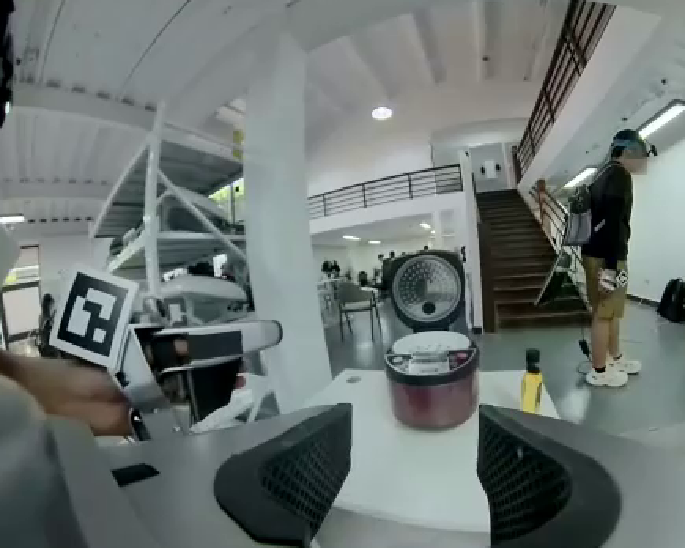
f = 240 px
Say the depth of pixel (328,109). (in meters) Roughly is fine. around 5.7 m
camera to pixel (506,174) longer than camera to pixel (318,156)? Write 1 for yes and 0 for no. 0
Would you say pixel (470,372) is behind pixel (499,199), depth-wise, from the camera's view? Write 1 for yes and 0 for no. 0
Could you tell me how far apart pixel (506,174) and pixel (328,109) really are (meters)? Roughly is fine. around 4.9 m
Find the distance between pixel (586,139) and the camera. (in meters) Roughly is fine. around 1.8 m
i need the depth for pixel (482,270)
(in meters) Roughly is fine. around 2.3 m
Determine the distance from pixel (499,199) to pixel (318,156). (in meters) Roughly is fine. around 5.1 m
